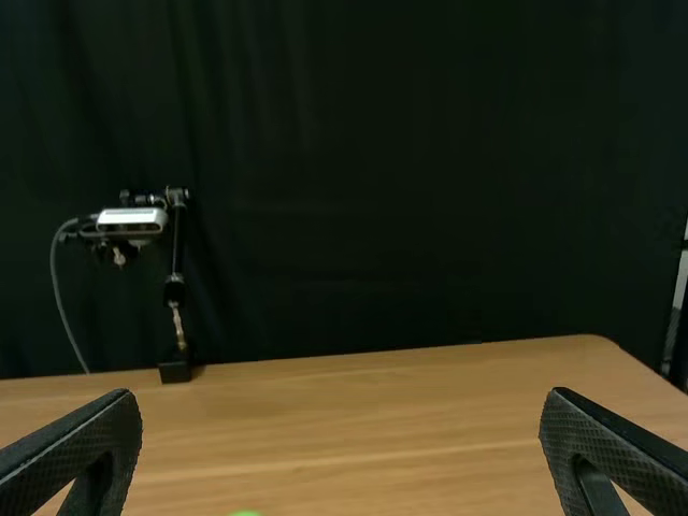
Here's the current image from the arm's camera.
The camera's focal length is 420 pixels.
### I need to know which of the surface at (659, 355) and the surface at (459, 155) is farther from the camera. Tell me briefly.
The surface at (659, 355) is further away.

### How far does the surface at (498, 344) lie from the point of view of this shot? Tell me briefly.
I'd estimate 69.5 centimeters.

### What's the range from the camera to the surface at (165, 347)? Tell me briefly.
About 79.2 centimeters.

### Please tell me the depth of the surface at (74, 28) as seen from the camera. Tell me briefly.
It's 63.9 centimeters away.

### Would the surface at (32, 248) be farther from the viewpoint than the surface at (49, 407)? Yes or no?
yes

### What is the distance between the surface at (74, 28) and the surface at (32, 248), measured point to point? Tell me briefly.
They're about 37.5 centimeters apart.

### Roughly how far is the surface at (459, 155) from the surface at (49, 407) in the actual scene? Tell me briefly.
~74.9 centimeters

